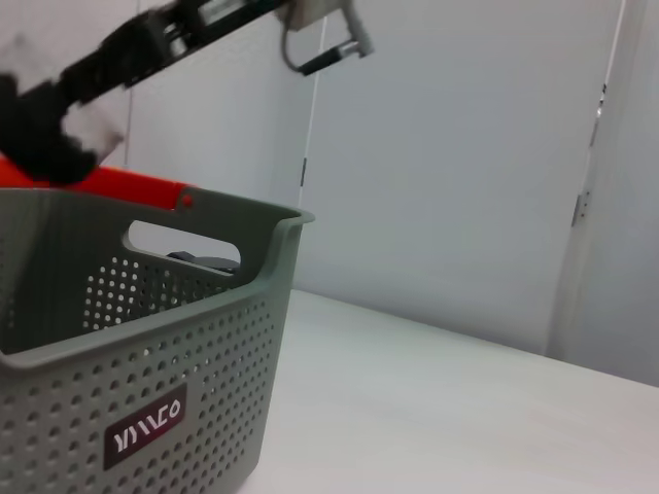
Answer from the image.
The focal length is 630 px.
nearer to lens (the point at (637,131) / the point at (432,459)): The point at (432,459)
the point at (324,265) camera depth: 98.8 centimetres
closer one (the point at (420,412), the point at (570,192)): The point at (420,412)
the point at (331,416) observed depth: 57.9 centimetres
distance camera to the point at (250,145): 82.6 centimetres
true distance the point at (324,265) to the point at (432,459): 49.1 centimetres
